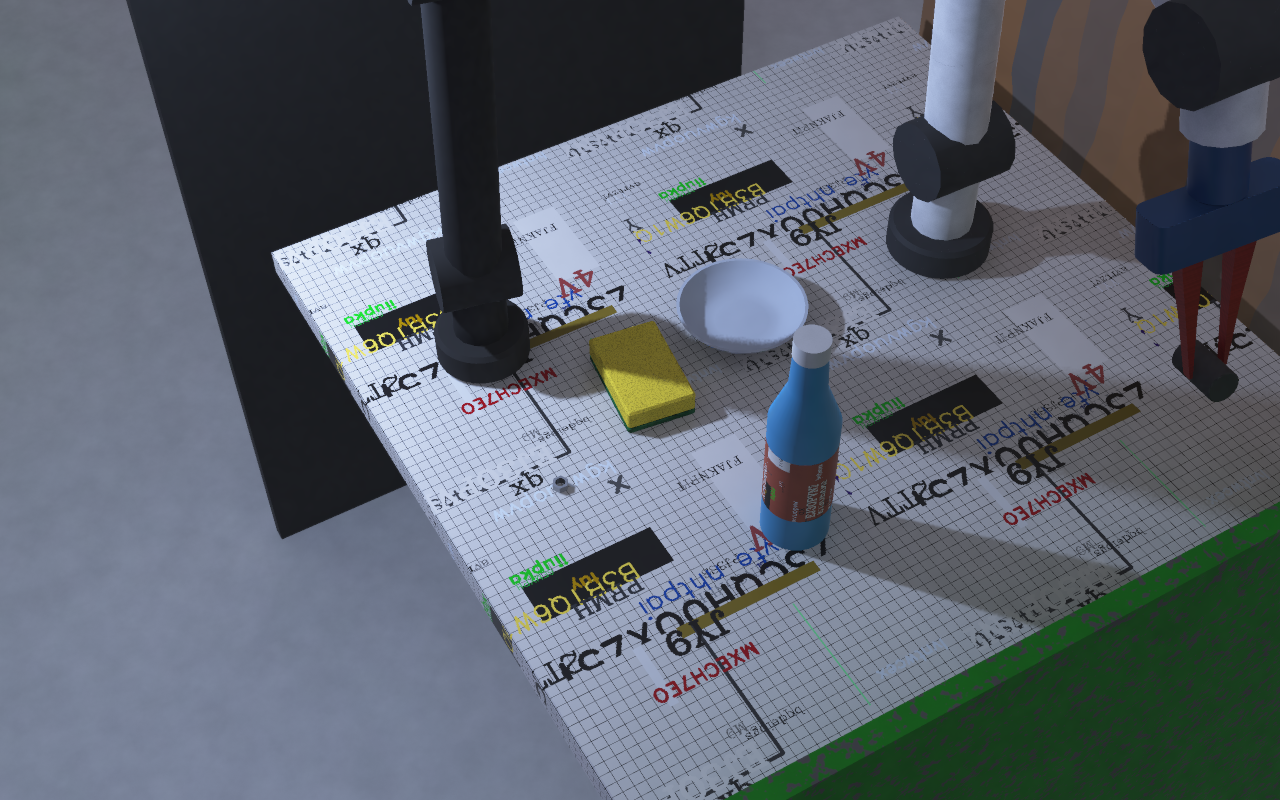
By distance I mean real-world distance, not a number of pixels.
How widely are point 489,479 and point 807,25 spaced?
81.18 inches

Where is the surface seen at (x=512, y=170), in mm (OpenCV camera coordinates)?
(-132, -238, 1762)

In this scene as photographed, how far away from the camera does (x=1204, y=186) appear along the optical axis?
48.73 inches

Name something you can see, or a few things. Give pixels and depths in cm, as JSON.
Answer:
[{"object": "cylinder", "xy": [1209, 373], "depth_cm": 135.0}, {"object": "sponge", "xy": [642, 376], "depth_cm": 153.7}]

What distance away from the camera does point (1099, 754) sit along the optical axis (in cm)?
135.0

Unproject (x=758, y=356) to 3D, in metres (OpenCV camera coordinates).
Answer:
(0.111, -0.041, 1.588)

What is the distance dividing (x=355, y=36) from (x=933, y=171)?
76.7 cm

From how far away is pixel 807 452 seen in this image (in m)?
1.342

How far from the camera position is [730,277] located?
1.638 metres

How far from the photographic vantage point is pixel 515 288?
1499 mm

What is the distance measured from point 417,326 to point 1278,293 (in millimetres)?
820

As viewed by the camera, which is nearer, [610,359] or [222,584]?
[610,359]

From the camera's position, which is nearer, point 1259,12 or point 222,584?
point 1259,12

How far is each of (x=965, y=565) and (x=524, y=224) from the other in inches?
22.62

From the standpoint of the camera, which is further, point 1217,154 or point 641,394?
point 641,394

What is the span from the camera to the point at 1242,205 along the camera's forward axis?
4.103 feet

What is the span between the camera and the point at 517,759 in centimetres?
228.2

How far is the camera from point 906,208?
1668 mm
